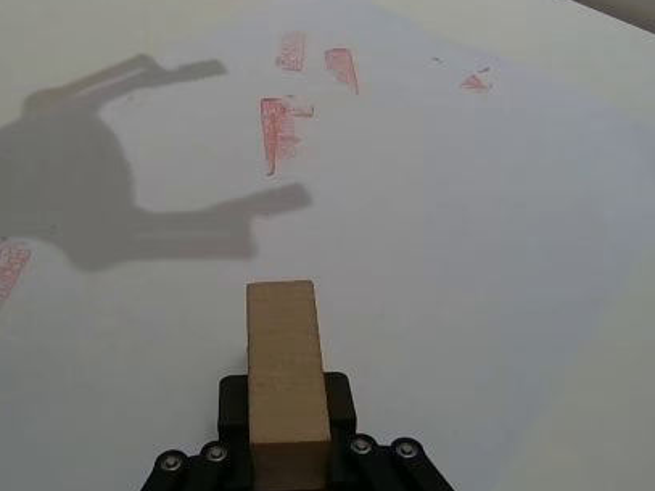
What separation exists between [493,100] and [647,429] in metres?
0.132

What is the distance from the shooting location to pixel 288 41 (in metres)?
0.274

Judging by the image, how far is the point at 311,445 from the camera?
151mm

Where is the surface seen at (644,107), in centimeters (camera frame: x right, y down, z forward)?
(12.4, -5.5, 26.0)

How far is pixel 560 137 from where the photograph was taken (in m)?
0.251

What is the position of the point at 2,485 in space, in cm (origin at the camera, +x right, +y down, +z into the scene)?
(-9.2, 6.8, 17.1)

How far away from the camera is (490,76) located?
0.868ft

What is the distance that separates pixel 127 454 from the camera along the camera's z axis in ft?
0.582

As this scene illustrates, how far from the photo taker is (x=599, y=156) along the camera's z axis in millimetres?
246

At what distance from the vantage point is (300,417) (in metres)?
0.154

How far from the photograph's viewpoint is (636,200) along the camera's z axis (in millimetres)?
236

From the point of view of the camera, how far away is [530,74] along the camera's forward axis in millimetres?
266

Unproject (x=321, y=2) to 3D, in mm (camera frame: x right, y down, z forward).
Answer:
(-3, -109, 284)
